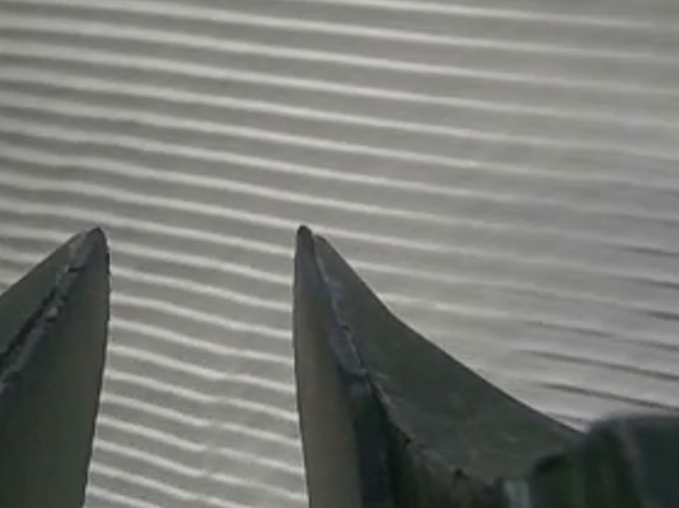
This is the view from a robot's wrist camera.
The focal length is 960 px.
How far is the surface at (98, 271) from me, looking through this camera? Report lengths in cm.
Along the camera's viewing axis, the surface at (98, 271) is 13.8cm out.

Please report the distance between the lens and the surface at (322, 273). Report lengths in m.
In this image, the depth of the surface at (322, 273) is roughly 0.126m.

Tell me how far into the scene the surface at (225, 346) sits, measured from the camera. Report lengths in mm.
The surface at (225, 346) appears at a camera distance of 335mm.

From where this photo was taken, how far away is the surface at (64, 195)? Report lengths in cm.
Relative to the camera, the surface at (64, 195) sits at a depth of 33.3cm.

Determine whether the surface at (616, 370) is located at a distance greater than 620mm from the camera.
no

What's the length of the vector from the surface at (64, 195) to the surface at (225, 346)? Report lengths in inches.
From the surface at (64, 195) to the surface at (225, 346) it is 3.1in.

